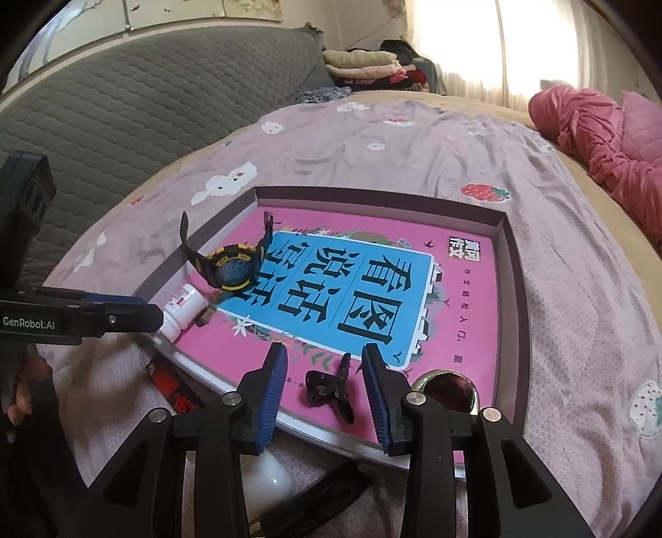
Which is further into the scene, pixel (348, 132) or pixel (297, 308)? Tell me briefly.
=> pixel (348, 132)
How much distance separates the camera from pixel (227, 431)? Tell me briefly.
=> Looks like 60 mm.
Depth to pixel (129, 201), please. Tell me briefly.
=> 472 mm from the camera.
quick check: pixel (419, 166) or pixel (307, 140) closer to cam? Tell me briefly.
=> That would be pixel (419, 166).
